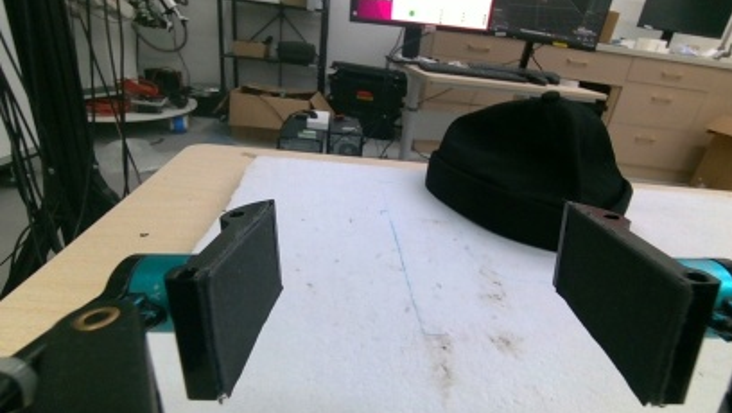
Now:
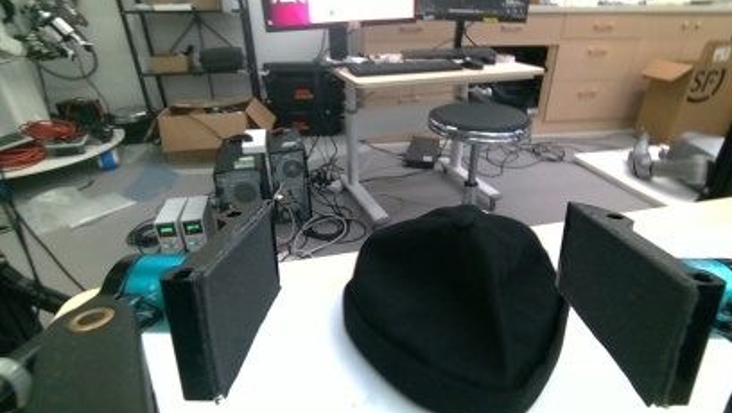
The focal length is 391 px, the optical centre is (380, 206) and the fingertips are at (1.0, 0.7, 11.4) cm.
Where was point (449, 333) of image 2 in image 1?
[527, 177]
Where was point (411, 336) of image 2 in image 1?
[494, 173]
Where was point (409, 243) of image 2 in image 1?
[496, 118]
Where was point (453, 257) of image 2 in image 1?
[537, 125]
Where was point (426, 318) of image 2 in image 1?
[507, 167]
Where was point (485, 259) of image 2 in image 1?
[569, 123]
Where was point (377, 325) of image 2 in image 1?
[463, 168]
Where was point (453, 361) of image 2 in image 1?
[530, 192]
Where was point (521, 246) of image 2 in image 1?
[597, 129]
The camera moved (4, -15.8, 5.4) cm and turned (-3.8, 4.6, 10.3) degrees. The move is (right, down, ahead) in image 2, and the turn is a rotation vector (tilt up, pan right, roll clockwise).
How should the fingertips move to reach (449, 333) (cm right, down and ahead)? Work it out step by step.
Same point in image 1: (527, 177)
Lens distortion: small
Without the rotation = (527, 177) rotated by (3.8, -4.6, -10.3) degrees = (484, 129)
Parallax in y = 129 − 333 = -204 px
Pixels from centre = 129 − 206 = -77 px
Depth = (focal length × move down − pixels from centre × move ahead) / parallax = (391 × (-15.8) − (-77) × 5.4) / (-204) = (-6177.8 − (-415.8)) / (-204) = -5762 / (-204) = 28.2 cm
Right of the camera = (x − centre x) × depth / focal length = (449 − 380) × 28.2 / 391 = 5.0 cm
Down from the camera = (y − centre y) × depth / focal length = (333 − 206) × 28.2 / 391 = 9.2 cm
From the fingertips = (right, down, depth) − fingertips = (5.0, 9.2, 28.2) − (1.0, 0.7, 11.4) = (4.0, 8.5, 16.8) cm
Between the fingers? no
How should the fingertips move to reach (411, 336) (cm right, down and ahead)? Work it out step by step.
Same point in image 1: (494, 173)
Lens distortion: small
Without the rotation = (494, 173) rotated by (3.8, -4.6, -10.3) degrees = (452, 131)
Parallax in y = 131 − 336 = -205 px
Pixels from centre = 131 − 206 = -75 px
Depth = (focal length × move down − pixels from centre × move ahead) / parallax = (391 × (-15.8) − (-75) × 5.4) / (-205) = (-6177.8 − (-405)) / (-205) = -5772.8 / (-205) = 28.2 cm
Right of the camera = (x − centre x) × depth / focal length = (411 − 380) × 28.2 / 391 = 2.2 cm
Down from the camera = (y − centre y) × depth / focal length = (336 − 206) × 28.2 / 391 = 9.4 cm
From the fingertips = (right, down, depth) − fingertips = (2.2, 9.4, 28.2) − (1.0, 0.7, 11.4) = (1.2, 8.7, 16.8) cm
Between the fingers? no
